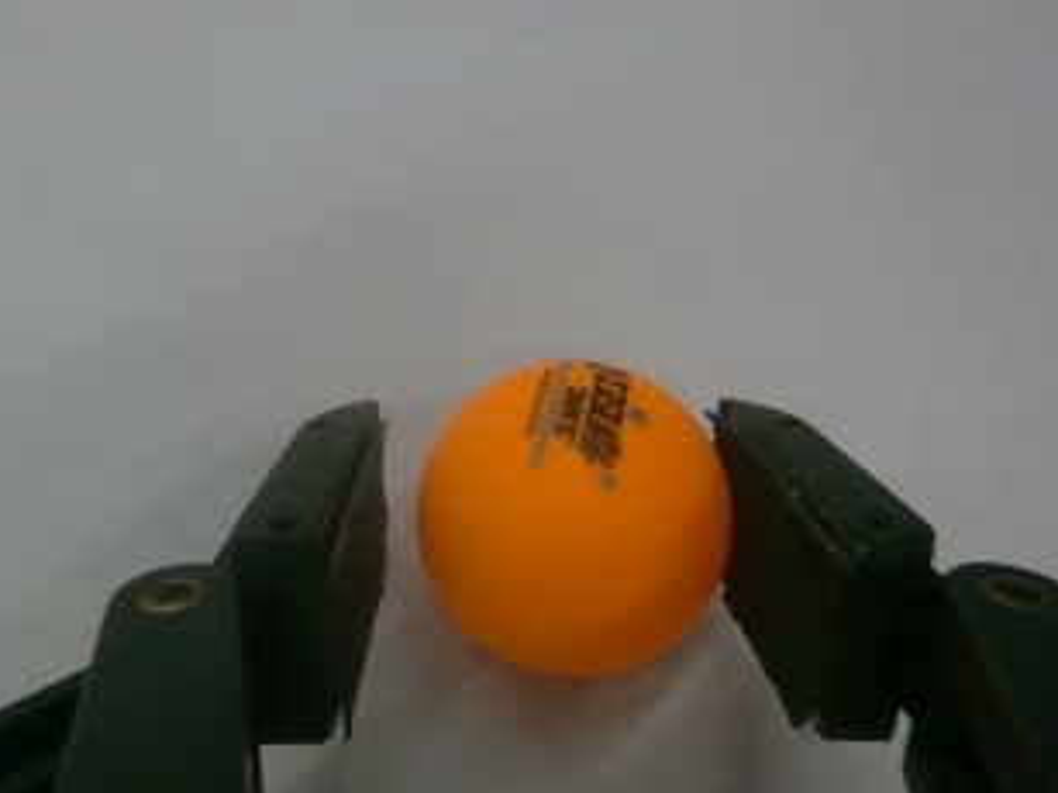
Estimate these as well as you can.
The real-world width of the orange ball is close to 3.1 centimeters.
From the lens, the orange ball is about 6.8 centimeters away.
